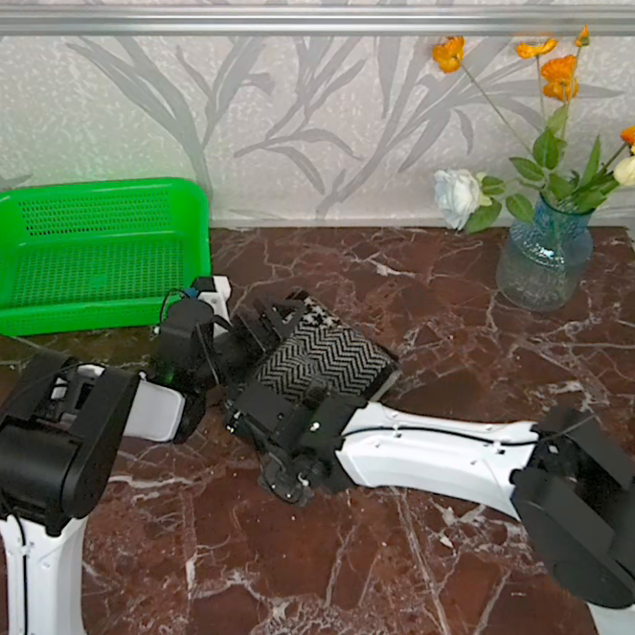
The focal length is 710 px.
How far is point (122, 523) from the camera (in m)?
0.90
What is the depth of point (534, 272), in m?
1.05
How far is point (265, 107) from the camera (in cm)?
109.7
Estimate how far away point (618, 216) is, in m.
1.27
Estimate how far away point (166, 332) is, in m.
0.81
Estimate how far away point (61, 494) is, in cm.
54.0
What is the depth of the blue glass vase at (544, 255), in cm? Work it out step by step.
Physical size ≈ 13.1 cm
Endpoints: (499, 245), (589, 265)
Apparent size = √((589 - 499)² + (265 - 245)²) = 92 px
Distance = focal length × physical size / apparent size = 710 × 13.1 / 92 = 101.1 cm
